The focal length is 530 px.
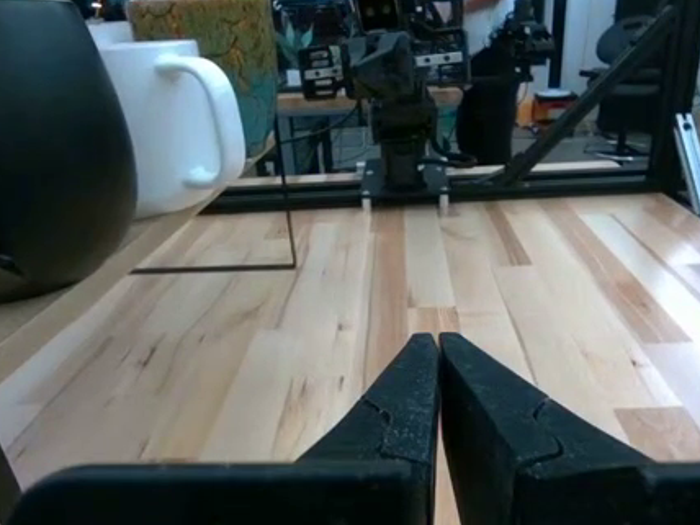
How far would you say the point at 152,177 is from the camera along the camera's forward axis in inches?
11.44

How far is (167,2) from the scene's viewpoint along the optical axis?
1.158 feet

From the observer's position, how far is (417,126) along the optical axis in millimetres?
710

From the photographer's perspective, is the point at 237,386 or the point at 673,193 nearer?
the point at 237,386

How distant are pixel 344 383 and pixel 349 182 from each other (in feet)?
1.575

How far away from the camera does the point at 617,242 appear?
572mm

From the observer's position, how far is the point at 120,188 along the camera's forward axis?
0.729ft

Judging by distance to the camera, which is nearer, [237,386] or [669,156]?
[237,386]

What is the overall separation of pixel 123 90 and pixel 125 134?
0.059 meters

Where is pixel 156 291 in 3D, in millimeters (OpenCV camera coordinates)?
(-199, 30, 561)

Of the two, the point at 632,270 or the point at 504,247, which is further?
the point at 504,247

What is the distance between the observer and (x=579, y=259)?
542 millimetres

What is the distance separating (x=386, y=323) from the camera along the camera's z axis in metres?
0.462

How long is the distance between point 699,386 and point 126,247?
370 mm

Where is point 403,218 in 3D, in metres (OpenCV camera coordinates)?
(0.072, -0.059, 0.702)

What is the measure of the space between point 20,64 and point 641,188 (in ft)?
2.450

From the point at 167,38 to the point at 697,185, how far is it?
0.618m

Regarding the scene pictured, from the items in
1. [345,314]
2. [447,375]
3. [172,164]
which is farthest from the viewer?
[345,314]

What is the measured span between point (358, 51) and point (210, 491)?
58.3 centimetres

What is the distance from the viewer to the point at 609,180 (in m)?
0.729

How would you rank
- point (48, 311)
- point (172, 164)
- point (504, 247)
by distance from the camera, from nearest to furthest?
point (48, 311), point (172, 164), point (504, 247)

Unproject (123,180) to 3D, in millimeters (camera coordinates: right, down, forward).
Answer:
(-93, -34, 224)

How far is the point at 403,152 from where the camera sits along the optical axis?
73.2 centimetres
